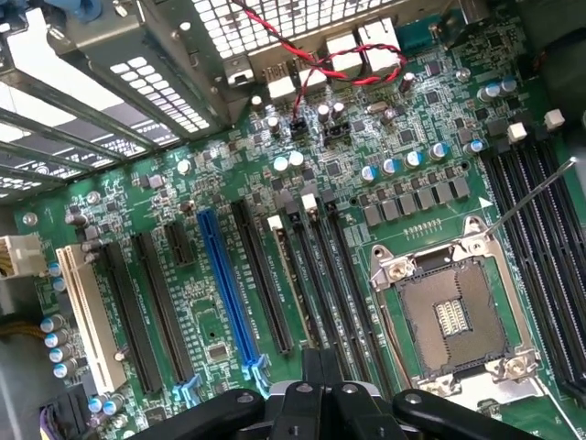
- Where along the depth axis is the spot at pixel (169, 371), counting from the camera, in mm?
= 211
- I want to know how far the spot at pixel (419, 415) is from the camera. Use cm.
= 9.1
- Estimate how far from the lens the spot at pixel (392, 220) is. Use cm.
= 20.8
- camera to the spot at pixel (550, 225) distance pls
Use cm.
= 19.7
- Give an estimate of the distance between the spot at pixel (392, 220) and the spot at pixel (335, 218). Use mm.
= 34
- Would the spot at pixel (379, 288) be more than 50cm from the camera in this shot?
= No
